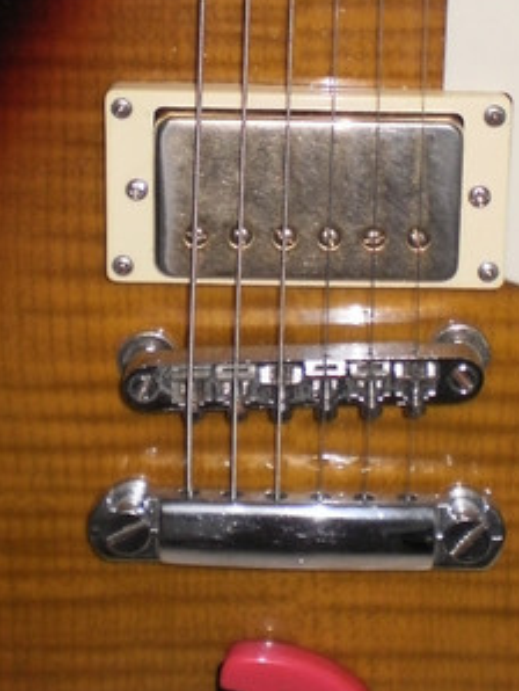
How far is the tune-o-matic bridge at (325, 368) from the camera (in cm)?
47.5
